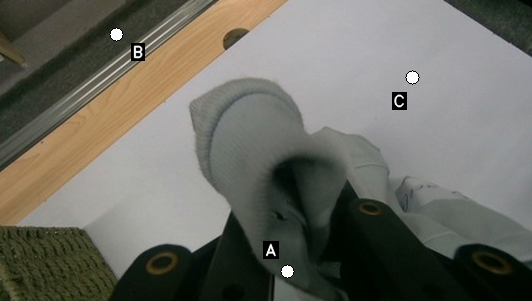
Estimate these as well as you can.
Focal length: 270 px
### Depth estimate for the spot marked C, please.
35.9 cm

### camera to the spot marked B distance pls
115.3 cm

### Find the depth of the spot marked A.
6.6 cm

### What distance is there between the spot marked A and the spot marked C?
37.1 cm

